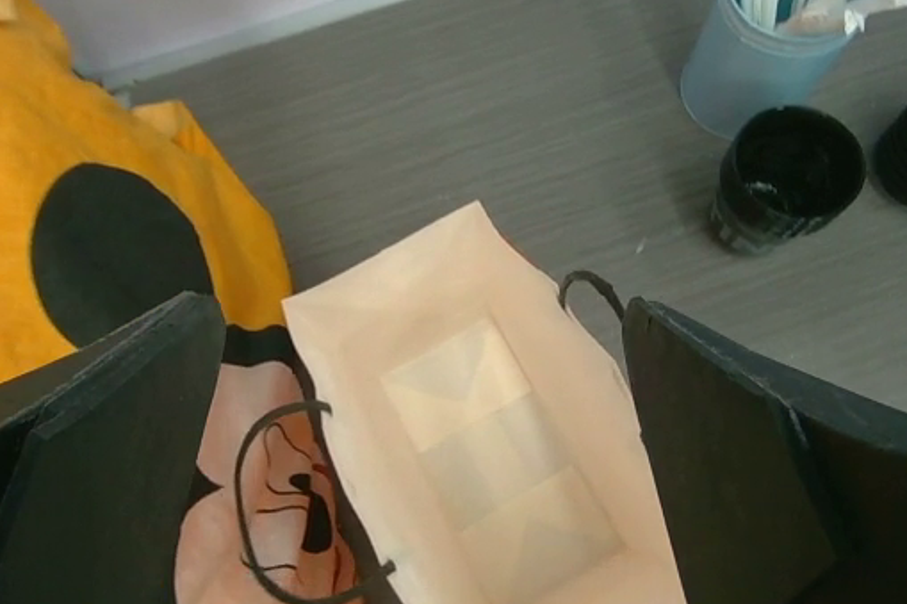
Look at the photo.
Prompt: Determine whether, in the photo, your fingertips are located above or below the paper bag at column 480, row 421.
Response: above

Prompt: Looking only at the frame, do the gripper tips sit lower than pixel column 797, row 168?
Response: yes

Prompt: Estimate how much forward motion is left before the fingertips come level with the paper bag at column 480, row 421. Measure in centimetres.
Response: 15.9

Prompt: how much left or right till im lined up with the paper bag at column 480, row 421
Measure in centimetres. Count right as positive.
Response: 4.1

